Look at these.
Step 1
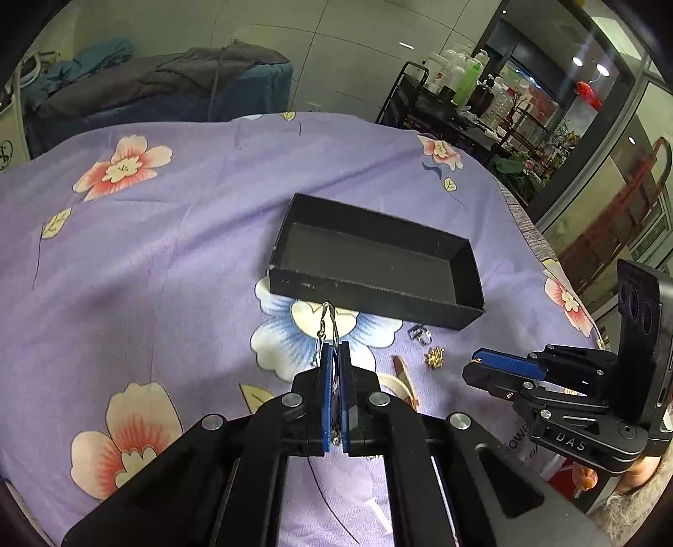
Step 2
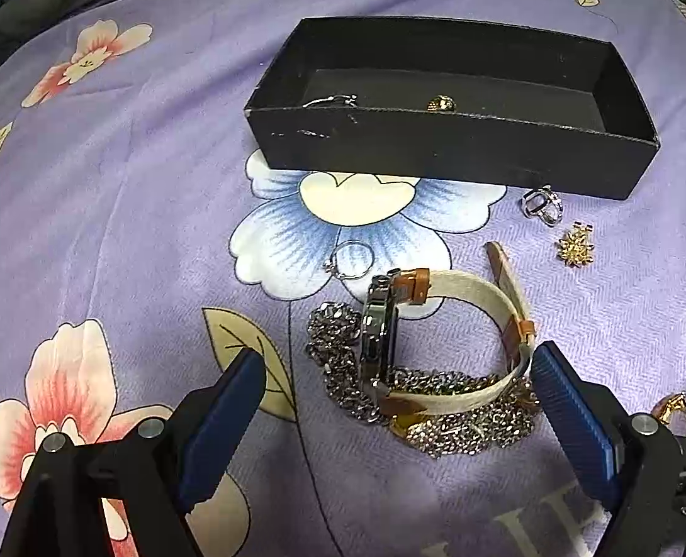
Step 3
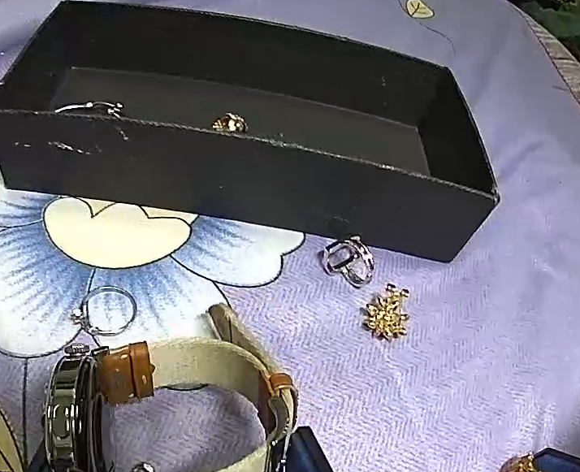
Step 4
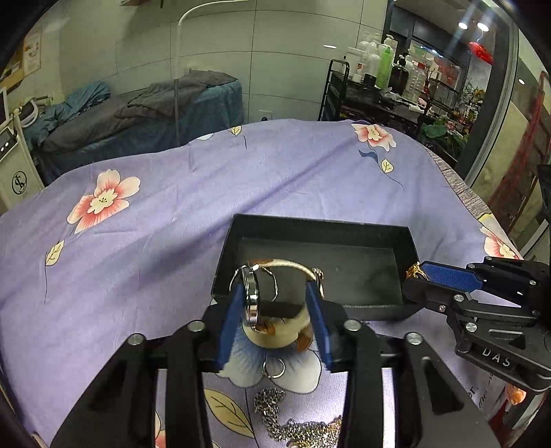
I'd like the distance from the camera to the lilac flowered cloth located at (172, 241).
about 21.5 centimeters
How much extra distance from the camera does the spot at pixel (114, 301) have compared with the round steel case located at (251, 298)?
about 6.1 centimeters
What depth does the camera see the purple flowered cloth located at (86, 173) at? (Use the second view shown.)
about 20.0 centimeters
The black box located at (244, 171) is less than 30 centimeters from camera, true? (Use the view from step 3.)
yes
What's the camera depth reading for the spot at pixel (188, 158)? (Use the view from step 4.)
about 34.6 centimeters
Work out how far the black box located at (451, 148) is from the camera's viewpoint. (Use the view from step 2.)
about 16.2 centimeters
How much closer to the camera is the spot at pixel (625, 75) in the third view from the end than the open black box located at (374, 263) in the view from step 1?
12.2 centimeters
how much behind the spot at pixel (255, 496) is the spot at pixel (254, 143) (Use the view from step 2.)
about 8.7 centimeters
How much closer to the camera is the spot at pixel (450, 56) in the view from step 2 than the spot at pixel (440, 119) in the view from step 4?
140.9 centimeters
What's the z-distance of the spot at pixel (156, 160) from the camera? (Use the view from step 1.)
about 28.2 centimeters
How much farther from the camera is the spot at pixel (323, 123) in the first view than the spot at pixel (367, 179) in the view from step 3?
24.7 centimeters
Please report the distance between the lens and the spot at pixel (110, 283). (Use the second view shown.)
about 17.9 centimeters
